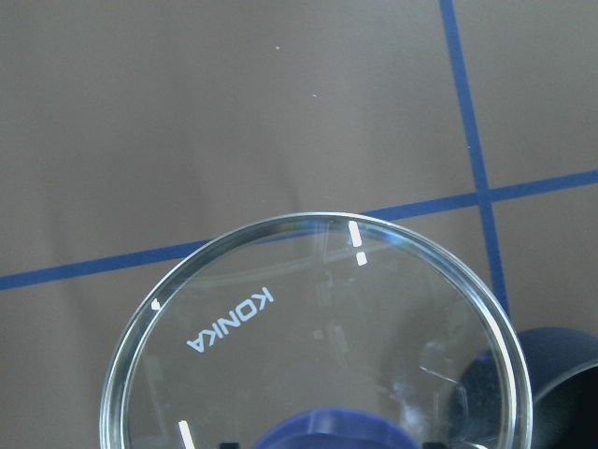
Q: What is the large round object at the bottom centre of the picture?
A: A clear glass pot lid
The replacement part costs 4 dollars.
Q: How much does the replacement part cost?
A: 4 dollars
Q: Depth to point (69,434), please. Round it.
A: About 33cm.
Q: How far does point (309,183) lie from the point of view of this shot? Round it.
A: About 33cm.
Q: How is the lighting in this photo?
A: The lighting is rather dim, with a few bright reflections on the shiny surfaces.
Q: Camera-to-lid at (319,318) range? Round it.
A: About 25cm.
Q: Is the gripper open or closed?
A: It isn't clear from this photo, because no gripper jaws can be plainly made out.
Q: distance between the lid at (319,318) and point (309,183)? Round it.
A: About 12cm.
